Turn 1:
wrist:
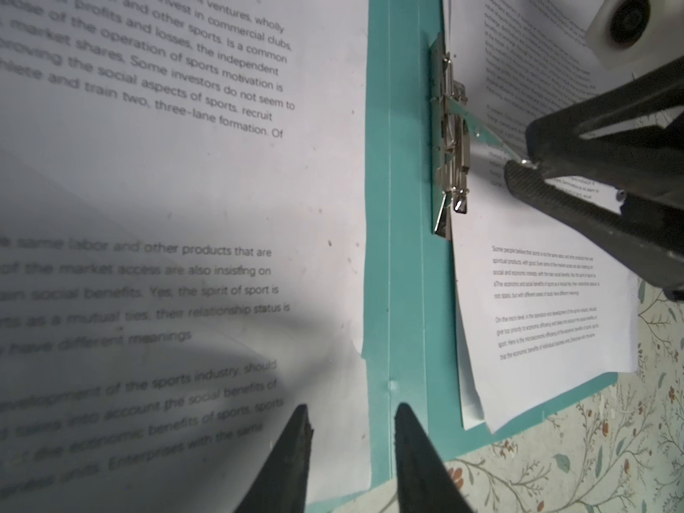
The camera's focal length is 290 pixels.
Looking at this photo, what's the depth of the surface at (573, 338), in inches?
8.2
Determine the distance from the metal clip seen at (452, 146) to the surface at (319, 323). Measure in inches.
4.2
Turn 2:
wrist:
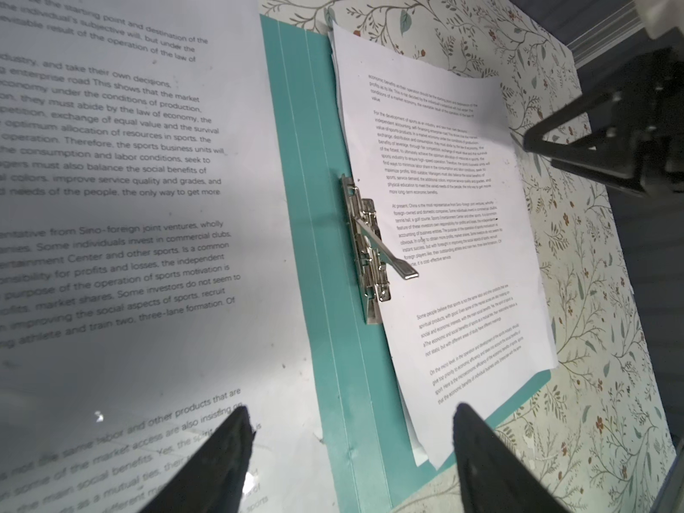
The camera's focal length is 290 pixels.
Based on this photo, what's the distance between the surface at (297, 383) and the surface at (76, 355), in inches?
3.8
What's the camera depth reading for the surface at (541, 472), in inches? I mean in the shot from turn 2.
10.5
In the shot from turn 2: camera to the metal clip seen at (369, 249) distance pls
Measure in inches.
7.8
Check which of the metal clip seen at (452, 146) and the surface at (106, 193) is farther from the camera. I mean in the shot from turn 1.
metal clip seen at (452, 146)
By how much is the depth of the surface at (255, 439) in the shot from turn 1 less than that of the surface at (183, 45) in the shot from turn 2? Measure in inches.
2.4
